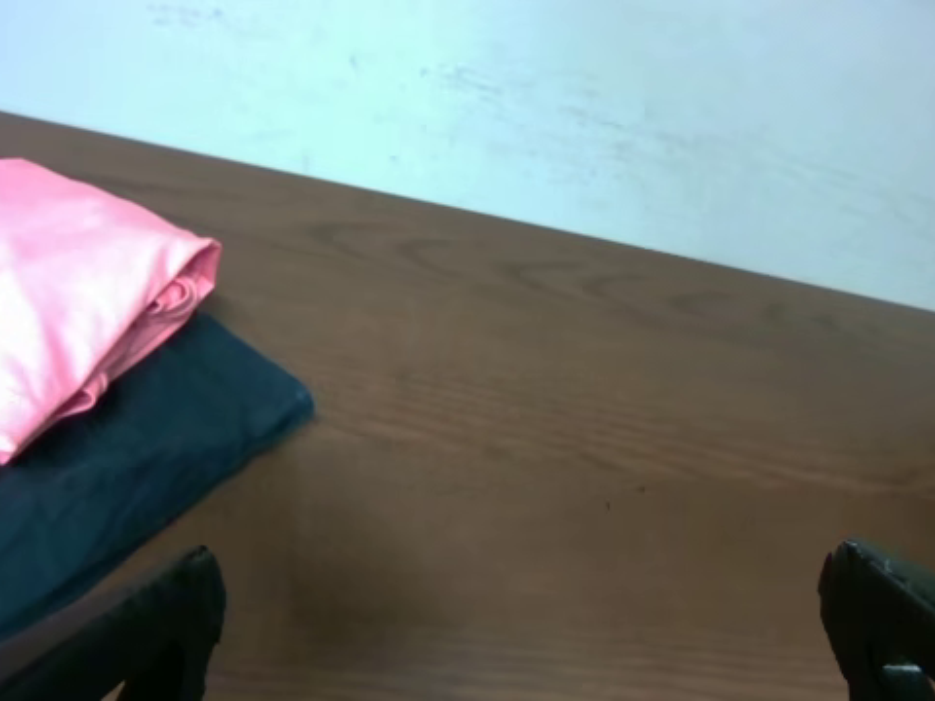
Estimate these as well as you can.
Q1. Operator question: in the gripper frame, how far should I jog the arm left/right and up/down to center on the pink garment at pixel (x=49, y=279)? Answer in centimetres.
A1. Left by 24.2 centimetres and down by 3.5 centimetres

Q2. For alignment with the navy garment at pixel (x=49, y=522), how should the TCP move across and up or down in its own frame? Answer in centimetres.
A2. Left by 22.5 centimetres and down by 13.2 centimetres

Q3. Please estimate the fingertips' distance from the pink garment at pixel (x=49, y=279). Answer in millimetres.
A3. 337 millimetres

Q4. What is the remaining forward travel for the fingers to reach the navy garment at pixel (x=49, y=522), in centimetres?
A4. 16.0 centimetres

